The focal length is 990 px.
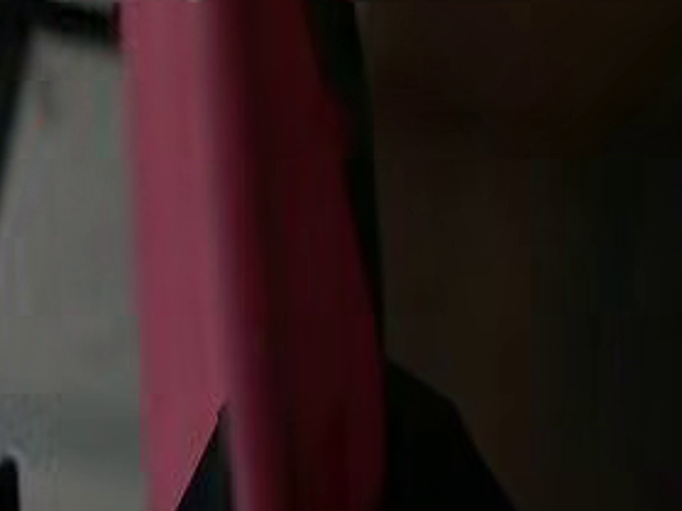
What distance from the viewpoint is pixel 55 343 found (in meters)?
0.795

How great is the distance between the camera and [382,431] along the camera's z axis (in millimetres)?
83

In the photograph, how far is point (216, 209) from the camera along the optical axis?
6.3cm

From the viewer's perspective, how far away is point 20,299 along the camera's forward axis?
0.799 metres
